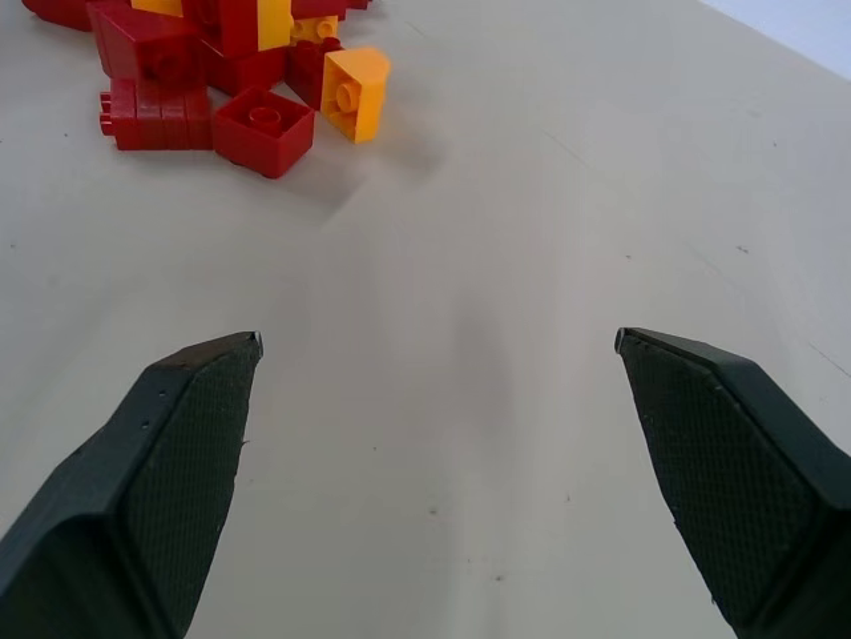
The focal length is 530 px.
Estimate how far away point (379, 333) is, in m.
0.19
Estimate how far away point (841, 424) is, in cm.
19.9
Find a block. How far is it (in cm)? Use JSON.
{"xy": [261, 129], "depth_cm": 20.7}
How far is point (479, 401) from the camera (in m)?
0.18
